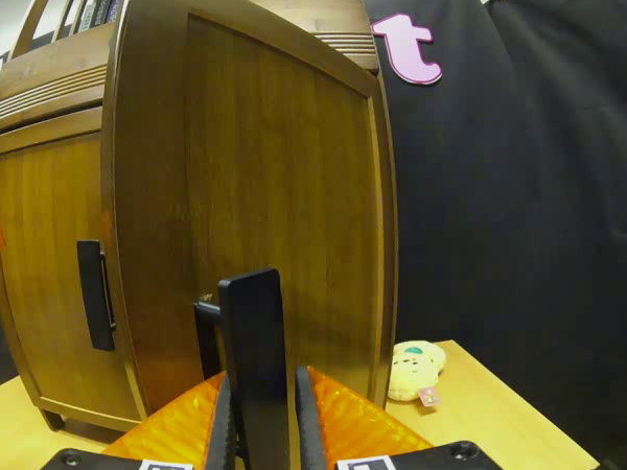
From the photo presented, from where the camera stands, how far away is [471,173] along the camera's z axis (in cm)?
81.5

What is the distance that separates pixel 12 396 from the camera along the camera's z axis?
1.523 ft

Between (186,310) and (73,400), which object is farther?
(73,400)

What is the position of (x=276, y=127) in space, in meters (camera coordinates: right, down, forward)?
(-0.022, -0.077, 0.202)

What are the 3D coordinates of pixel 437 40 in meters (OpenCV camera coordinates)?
(0.389, -0.629, 0.775)

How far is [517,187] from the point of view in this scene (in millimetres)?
797

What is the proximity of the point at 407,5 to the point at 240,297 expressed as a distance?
1090 millimetres

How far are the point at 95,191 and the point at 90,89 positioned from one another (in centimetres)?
14.7

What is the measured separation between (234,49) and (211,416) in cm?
21.2

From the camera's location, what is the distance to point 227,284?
0.372 feet

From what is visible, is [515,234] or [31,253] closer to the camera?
[31,253]

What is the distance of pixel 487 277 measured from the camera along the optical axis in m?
0.840

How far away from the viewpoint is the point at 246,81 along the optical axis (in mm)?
178

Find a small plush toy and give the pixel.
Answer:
(416, 370)

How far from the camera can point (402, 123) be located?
0.816 meters

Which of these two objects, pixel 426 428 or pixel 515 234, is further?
pixel 515 234

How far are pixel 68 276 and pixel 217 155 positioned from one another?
335 mm

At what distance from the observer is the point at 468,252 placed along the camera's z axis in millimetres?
842
